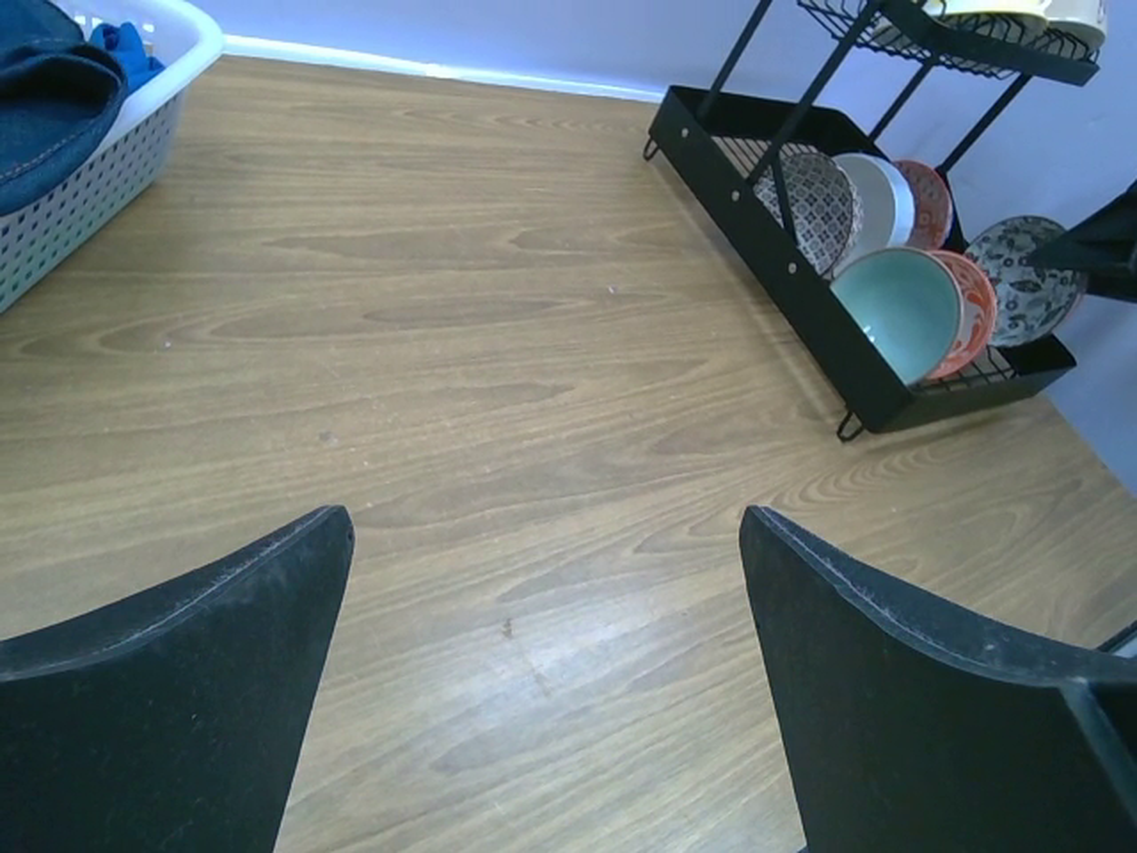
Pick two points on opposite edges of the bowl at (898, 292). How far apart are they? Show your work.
Actual size: about 10.9 cm
Opposite edges: (869, 254), (947, 354)
Size in pixels = sqrt((947 - 869)^2 + (354 - 254)^2) = 127 px
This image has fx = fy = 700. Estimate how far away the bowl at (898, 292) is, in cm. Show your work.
Distance from the camera = focal length * actual size / size in pixels = 700 * 10.9 / 127 = 60.1 cm
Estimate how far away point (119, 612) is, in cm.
8.9
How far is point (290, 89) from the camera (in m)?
0.586
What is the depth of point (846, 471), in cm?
55.9
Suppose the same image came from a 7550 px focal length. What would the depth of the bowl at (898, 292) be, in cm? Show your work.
Distance from the camera = focal length * actual size / size in pixels = 7550 * 10.9 / 127 = 648.0 cm
